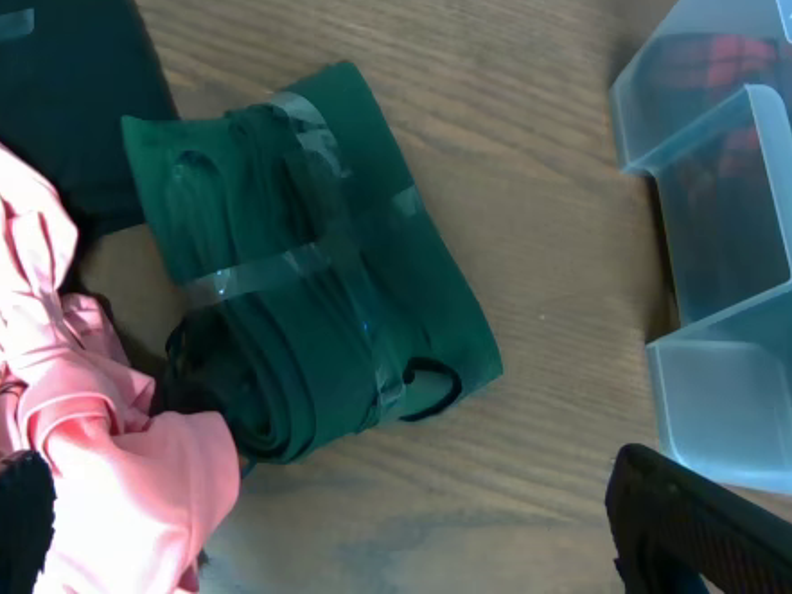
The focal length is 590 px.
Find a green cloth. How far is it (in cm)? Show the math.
Location: (336, 341)
Endpoints: (263, 105), (346, 432)
Size in pixels = √((346 - 263)² + (432 - 105)²) = 337 px
Physical size ≈ 14.5 cm
Depth = focal length · physical size / size in pixels = 590 · 14.5 / 337 = 25.4 cm
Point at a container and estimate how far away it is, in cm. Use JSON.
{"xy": [771, 148], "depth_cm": 21.6}
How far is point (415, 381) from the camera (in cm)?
25.0
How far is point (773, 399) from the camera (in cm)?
22.8
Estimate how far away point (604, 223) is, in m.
0.332
